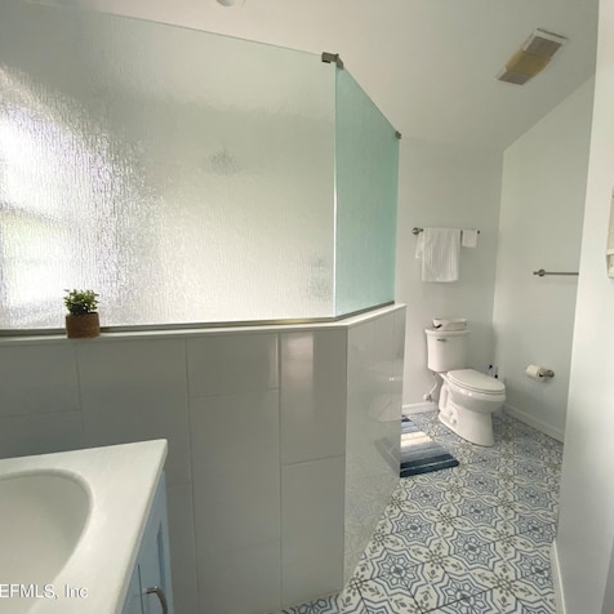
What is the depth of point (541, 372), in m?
2.35
